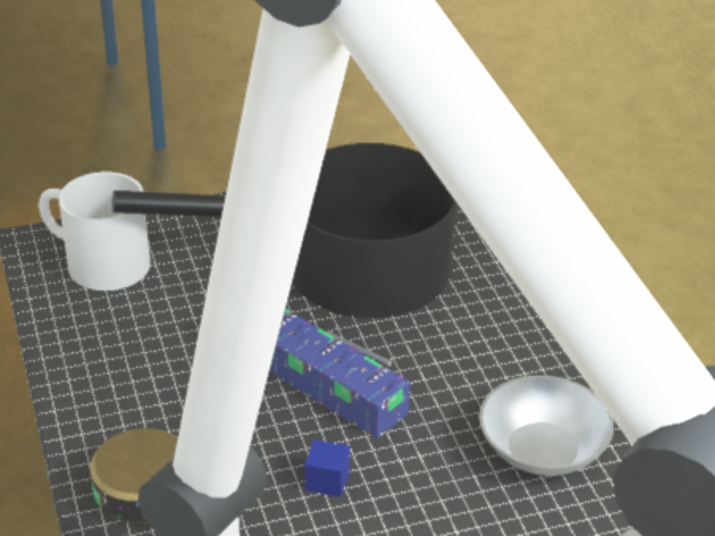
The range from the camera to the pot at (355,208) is 1.58 m.
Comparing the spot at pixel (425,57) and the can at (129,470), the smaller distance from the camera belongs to the spot at pixel (425,57).
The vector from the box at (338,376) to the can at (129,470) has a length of 0.21 m.
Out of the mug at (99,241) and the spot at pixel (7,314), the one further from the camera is the spot at pixel (7,314).
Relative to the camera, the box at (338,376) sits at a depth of 1.33 m.
